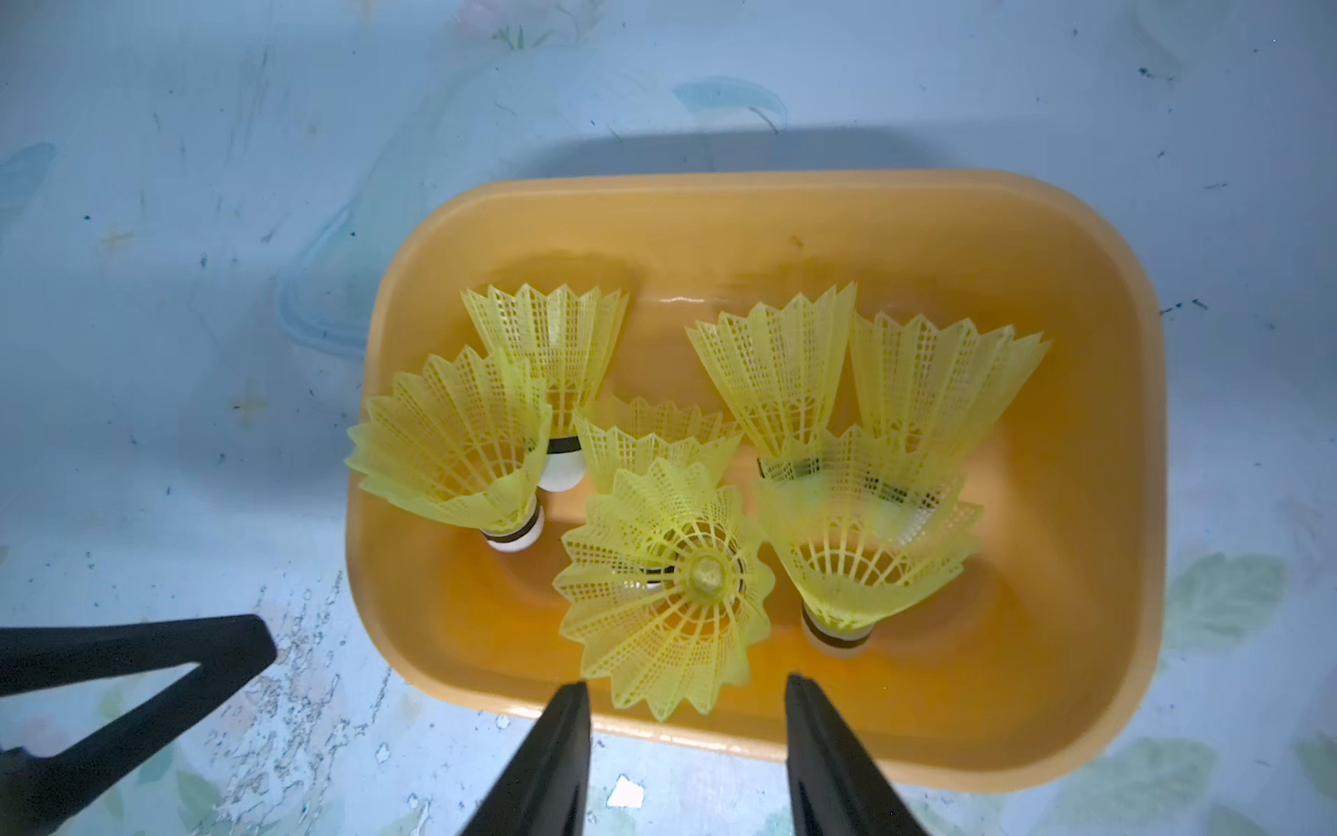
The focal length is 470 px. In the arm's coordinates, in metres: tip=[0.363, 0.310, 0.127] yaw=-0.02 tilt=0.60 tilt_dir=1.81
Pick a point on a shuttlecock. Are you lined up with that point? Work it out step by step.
Shuttlecock: at (452, 437)
Spot straight below the gripper: (704, 631)
Offset right in the image ≈ -0.090 m
Offset up in the image ≈ 0.057 m
Image right, in the arm's axes = (cos(yaw), sin(yaw)) = (cos(-0.02), sin(-0.02)) = (1.000, -0.020)
Image up, in the arm's axes = (-sin(yaw), cos(yaw)) = (0.020, 1.000)
Move = offset right * image right + offset up * image up = -0.090 * (1.000, -0.020) + 0.057 * (0.020, 1.000) = (-0.089, 0.059) m
Target = tip + move = (0.363, 0.310) + (-0.089, 0.059) = (0.274, 0.369) m
Length of the move = sqrt((-0.089)^2 + 0.059^2) = 0.107 m
Lined up (within 0.02 m)? 0.107 >= 0.02, so no
